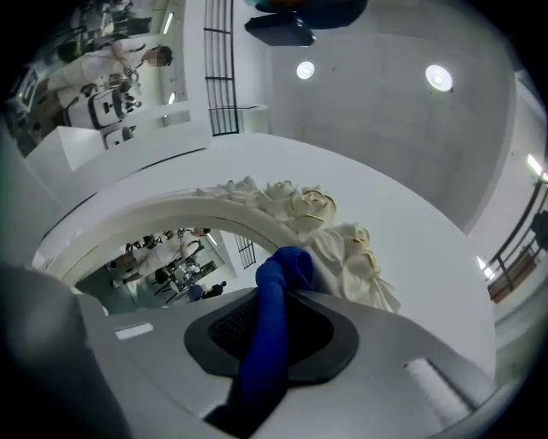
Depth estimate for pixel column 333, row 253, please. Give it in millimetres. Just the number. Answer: 102
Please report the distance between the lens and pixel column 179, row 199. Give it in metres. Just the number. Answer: 0.195
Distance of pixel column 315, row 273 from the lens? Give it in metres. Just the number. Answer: 0.105
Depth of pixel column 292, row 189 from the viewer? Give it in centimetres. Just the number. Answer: 15.8
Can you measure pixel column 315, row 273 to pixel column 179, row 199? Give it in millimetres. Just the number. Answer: 236
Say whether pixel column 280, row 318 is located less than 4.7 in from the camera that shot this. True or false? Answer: true
